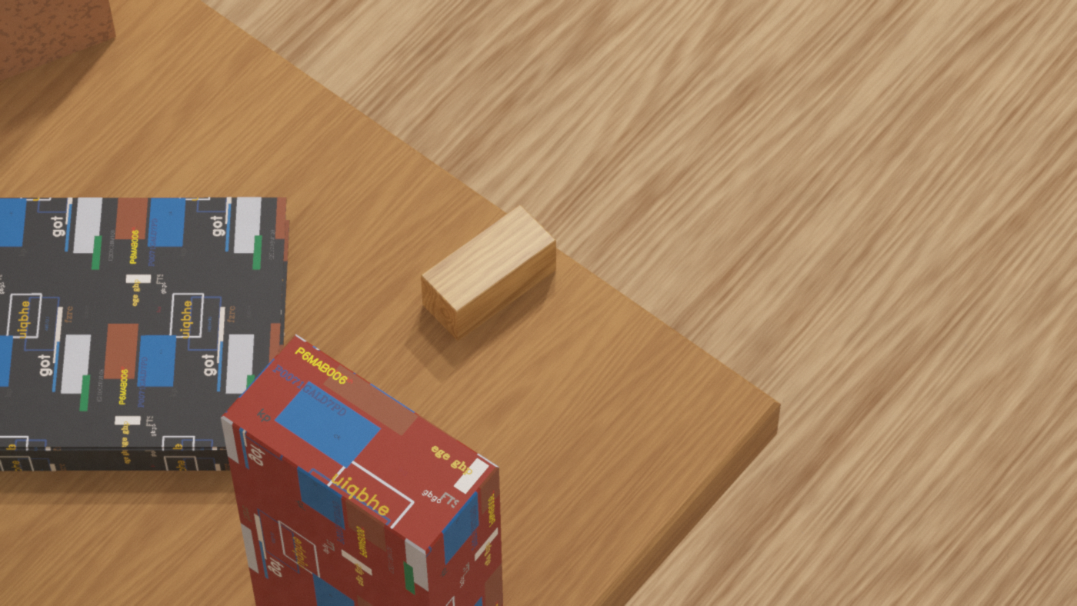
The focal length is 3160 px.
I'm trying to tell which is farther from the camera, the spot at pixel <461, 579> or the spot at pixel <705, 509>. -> the spot at pixel <705, 509>
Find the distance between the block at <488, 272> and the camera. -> 1.29 meters
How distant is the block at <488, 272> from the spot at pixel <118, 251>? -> 0.15 meters
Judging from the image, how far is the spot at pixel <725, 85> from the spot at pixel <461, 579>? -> 1.26 meters
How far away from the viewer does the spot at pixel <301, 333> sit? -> 1.30 meters
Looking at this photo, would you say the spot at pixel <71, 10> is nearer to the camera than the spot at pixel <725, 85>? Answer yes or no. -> yes
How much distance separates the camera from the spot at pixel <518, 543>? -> 1.25 meters
